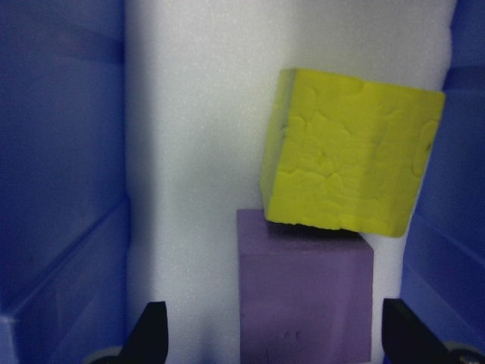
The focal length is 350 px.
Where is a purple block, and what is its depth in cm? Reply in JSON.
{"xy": [305, 277], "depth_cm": 15.1}
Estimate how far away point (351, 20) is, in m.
0.18
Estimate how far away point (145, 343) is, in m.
0.11
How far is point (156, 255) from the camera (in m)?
0.21
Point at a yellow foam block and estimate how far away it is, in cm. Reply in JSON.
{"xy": [349, 139], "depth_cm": 13.7}
